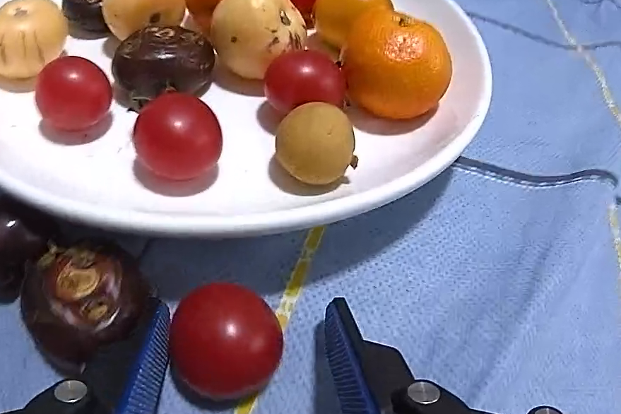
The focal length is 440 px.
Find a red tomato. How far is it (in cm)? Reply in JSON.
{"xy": [227, 341], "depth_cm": 10.5}
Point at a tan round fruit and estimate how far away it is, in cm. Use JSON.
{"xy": [27, 32], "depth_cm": 16.0}
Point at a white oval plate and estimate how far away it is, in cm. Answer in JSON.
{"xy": [86, 179], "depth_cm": 14.9}
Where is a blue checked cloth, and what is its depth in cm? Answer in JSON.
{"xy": [592, 265], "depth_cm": 14.1}
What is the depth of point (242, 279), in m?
0.139
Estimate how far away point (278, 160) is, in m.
0.149
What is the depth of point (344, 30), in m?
0.185
